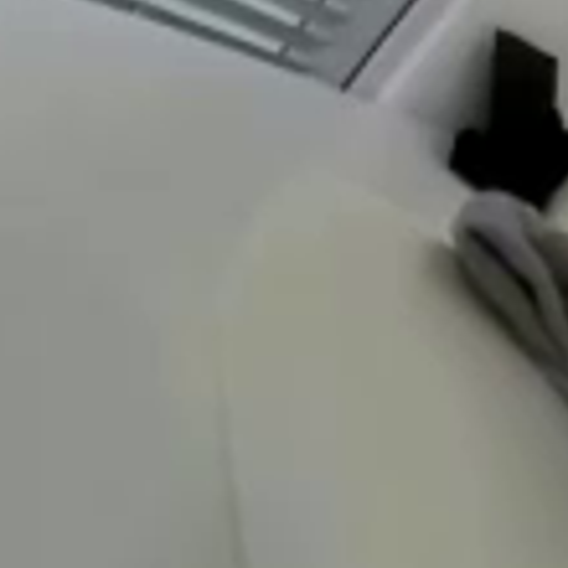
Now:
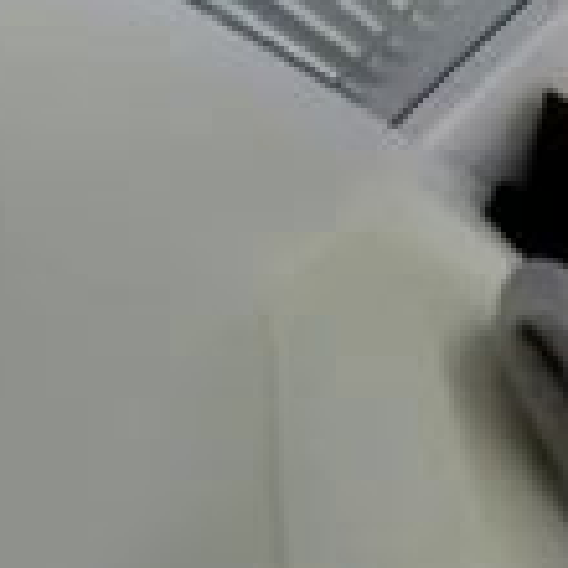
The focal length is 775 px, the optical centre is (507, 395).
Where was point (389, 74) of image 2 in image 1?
[332, 38]
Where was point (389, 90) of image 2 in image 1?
[334, 54]
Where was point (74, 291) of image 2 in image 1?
[9, 345]
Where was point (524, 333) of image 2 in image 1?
moved
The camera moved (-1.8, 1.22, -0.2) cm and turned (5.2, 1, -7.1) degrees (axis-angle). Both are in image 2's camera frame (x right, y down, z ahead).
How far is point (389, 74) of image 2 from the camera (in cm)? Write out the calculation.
In image 1: (332, 38)
Lens distortion: too large to triangulate
Estimated depth: about 53.4 cm
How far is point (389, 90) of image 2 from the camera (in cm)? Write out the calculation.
In image 1: (334, 54)
Lens distortion: too large to triangulate
Estimated depth: about 53.7 cm
